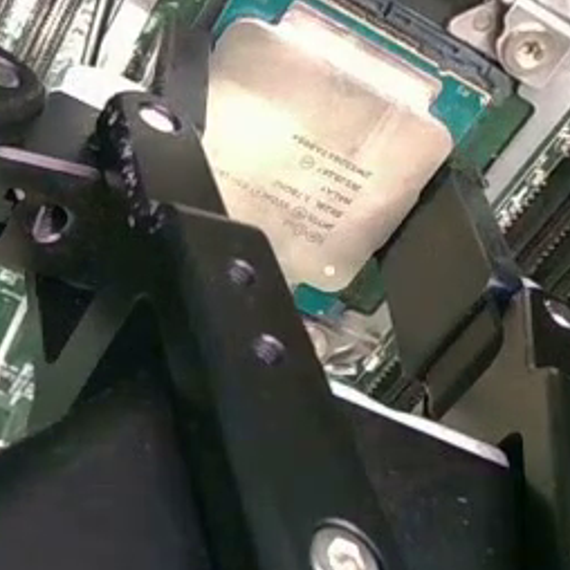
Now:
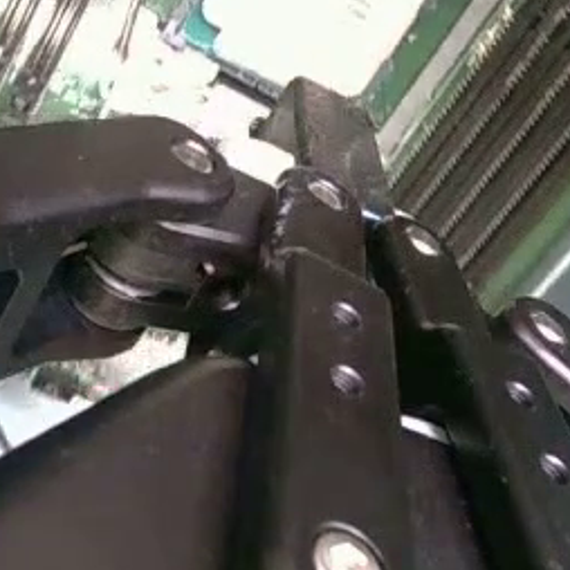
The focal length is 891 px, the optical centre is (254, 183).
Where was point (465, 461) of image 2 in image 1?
on the gripper
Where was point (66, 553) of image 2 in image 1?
on the gripper
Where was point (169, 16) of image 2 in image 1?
hidden
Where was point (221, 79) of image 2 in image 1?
hidden
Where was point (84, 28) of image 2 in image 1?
out of view
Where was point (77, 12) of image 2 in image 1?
out of view
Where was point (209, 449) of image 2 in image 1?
on the gripper
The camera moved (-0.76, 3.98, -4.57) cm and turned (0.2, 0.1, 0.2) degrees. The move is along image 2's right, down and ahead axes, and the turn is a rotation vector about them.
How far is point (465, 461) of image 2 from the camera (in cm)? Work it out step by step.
Same point in image 1: it moves with the camera, so can't triangulate
Estimated depth ≈ 8.8 cm
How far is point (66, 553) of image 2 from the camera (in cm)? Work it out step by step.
Same point in image 1: it moves with the camera, so can't triangulate
Estimated depth ≈ 6.0 cm
